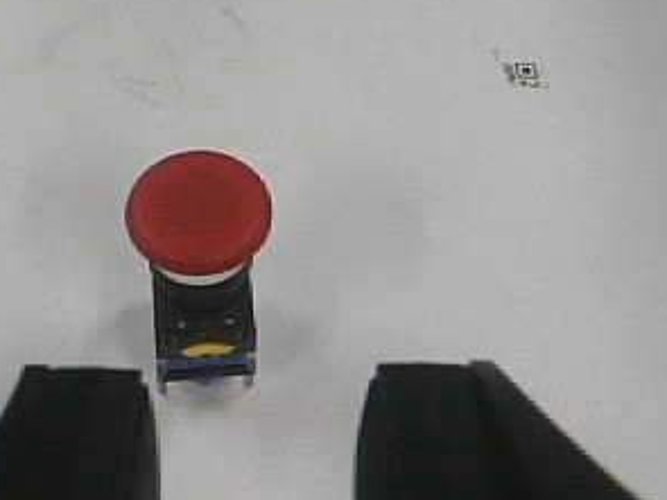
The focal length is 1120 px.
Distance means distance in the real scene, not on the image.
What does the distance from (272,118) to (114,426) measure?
1.023ft

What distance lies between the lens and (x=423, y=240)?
38.3 cm

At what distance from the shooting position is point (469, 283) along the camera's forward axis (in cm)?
37.6

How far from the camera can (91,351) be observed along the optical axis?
0.349 m

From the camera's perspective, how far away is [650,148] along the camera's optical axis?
1.352 feet

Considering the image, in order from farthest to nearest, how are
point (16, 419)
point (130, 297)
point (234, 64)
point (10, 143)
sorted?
point (234, 64), point (10, 143), point (130, 297), point (16, 419)

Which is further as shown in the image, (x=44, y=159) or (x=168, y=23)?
(x=168, y=23)

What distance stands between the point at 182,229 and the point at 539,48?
0.201 m

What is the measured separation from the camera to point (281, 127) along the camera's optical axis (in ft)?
1.317

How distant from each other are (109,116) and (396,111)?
105 mm

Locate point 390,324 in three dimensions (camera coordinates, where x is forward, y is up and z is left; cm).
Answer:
(36.5, -2.4, -1.8)

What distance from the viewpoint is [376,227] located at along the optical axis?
38.4 cm

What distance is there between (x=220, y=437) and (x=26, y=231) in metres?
0.096

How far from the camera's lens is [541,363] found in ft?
1.193

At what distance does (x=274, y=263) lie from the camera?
373mm

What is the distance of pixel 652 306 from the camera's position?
378 mm

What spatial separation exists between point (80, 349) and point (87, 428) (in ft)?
0.848

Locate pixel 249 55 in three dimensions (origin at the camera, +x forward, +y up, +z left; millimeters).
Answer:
(418, 74, 32)

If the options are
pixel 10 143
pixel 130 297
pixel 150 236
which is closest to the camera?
pixel 150 236

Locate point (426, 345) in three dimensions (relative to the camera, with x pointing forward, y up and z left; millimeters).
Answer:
(363, -30, -29)

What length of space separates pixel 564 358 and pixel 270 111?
0.437 ft

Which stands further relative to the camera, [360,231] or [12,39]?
[12,39]

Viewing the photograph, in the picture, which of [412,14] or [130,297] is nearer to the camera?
[130,297]
